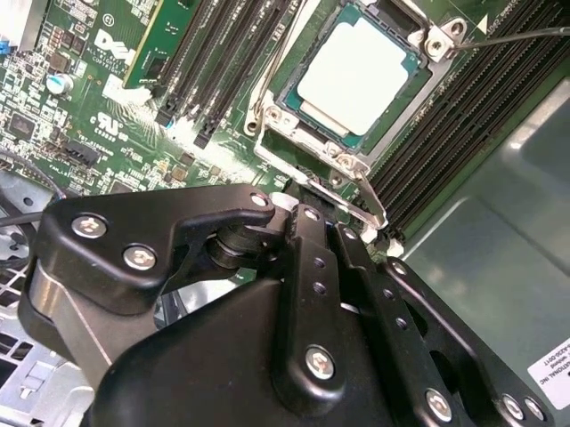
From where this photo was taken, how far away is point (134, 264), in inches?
That's 3 in.
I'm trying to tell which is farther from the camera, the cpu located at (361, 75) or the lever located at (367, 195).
Looks like the lever.
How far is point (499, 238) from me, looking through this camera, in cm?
Its depth is about 17 cm.
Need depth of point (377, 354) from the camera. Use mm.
About 78 mm from the camera.
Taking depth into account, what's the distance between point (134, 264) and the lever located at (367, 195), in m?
roughly 0.15 m
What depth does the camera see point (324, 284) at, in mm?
The camera is 85 mm from point (324, 284).
